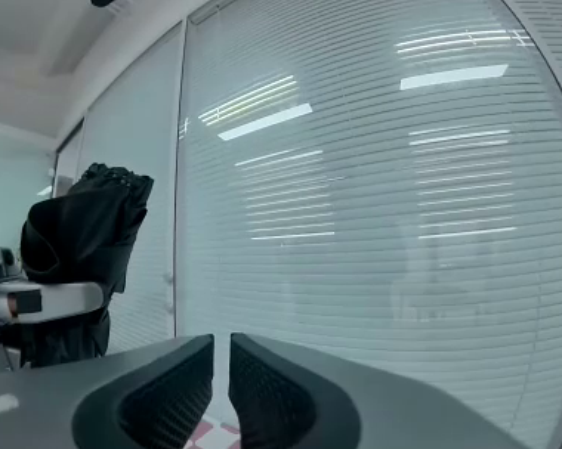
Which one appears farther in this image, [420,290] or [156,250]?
[156,250]

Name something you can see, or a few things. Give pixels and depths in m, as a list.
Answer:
- umbrella (82, 231): 0.157 m
- blinds (422, 179): 0.442 m

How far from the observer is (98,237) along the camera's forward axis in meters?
0.171

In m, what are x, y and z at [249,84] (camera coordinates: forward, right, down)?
(0.626, -0.082, -0.433)

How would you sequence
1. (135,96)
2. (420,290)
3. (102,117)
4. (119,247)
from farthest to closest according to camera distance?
(102,117), (135,96), (420,290), (119,247)

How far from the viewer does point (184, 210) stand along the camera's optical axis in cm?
67.4

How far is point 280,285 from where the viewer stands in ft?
1.741

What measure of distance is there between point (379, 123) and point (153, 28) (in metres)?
1.478

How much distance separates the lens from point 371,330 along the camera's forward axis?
1.464 feet

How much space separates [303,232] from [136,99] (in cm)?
109.3

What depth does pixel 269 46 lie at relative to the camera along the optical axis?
613 millimetres

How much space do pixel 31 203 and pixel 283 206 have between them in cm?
280.6

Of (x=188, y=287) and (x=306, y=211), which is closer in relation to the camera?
(x=306, y=211)

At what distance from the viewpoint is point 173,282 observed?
2.114 feet

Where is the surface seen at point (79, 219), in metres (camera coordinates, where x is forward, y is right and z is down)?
(0.156, -0.187, -0.006)

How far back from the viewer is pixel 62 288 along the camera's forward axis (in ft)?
0.455

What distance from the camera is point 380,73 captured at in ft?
1.594

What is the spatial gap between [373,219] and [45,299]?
1.757 feet
